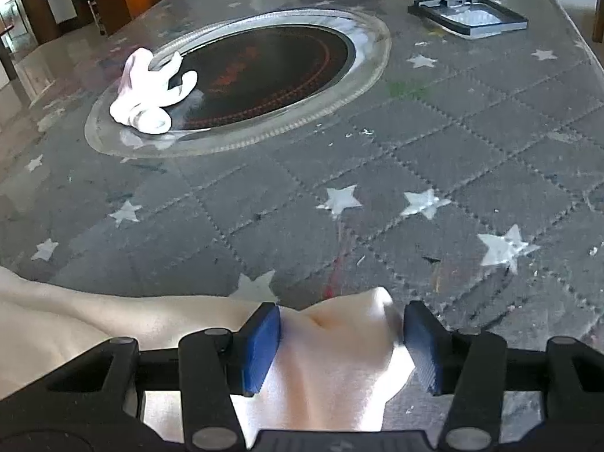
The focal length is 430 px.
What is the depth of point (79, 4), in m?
3.438
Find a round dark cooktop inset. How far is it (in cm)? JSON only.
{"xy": [252, 73], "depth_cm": 38.7}
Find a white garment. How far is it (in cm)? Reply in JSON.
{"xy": [10, 329], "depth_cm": 16.6}
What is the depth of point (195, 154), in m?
0.293
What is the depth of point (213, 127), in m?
0.319
